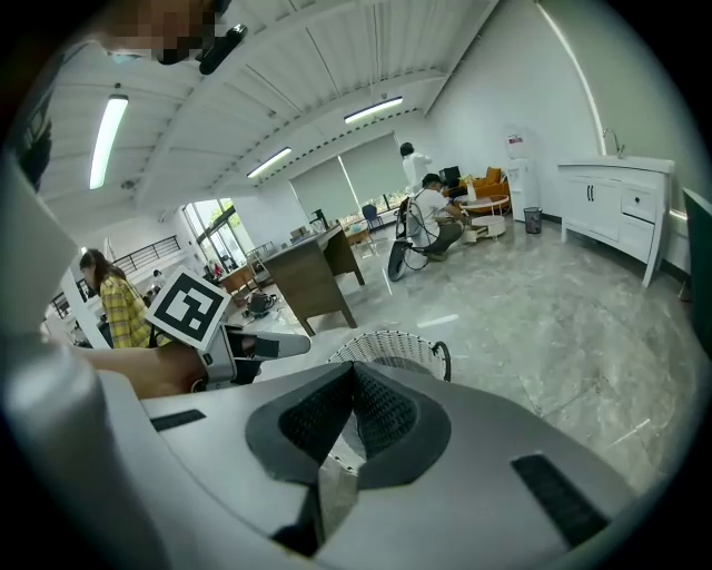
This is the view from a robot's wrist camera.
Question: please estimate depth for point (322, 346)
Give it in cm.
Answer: 126.7

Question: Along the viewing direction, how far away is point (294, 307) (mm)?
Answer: 1295

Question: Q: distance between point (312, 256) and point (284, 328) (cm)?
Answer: 107.8

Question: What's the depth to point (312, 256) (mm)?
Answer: 1085

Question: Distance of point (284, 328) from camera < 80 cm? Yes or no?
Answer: No.

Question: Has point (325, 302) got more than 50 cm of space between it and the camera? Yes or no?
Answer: Yes.

